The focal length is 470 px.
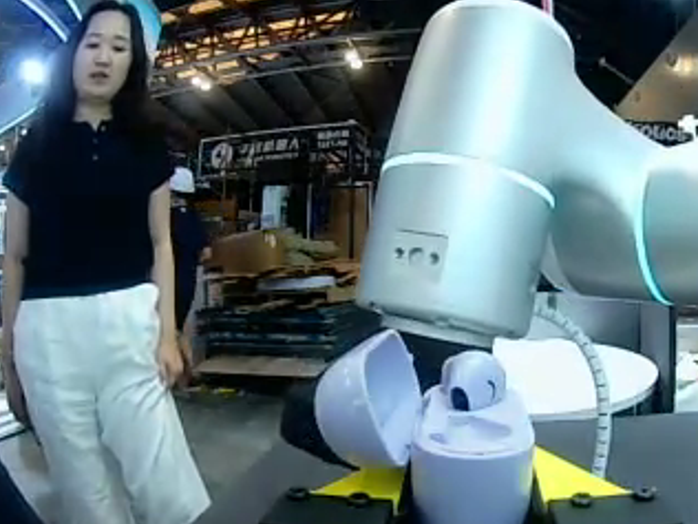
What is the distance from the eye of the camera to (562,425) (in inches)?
23.83

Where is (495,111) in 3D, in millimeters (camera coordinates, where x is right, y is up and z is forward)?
(69, 75, 213)

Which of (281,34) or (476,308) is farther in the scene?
(281,34)

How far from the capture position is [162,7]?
3600 millimetres

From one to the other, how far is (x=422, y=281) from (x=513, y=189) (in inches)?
2.45

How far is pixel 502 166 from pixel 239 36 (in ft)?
22.02

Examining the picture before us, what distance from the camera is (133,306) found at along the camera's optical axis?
804mm

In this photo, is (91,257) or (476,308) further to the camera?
(91,257)

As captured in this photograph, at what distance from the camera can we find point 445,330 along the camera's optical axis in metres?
0.21

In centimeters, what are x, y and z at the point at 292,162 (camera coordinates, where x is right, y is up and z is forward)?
(-74.7, 124.4, 581.7)

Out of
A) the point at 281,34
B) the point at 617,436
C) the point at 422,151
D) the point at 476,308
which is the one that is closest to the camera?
the point at 476,308

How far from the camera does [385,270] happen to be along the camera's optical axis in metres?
0.23

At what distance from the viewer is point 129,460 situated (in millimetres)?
775

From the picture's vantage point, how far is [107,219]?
2.554 feet

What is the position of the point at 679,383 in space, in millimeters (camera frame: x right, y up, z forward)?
(795, -306, 904)

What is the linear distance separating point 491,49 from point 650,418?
632 millimetres

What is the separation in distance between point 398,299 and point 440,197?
0.05m

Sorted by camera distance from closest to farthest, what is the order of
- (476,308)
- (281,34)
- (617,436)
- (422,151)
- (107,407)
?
(476,308), (422,151), (617,436), (107,407), (281,34)

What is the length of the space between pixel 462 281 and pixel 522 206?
0.05 metres

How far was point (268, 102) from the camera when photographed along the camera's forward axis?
6.71 m

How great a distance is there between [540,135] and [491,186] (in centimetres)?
4.1

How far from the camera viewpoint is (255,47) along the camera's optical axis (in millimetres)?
5820

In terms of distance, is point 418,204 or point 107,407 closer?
point 418,204
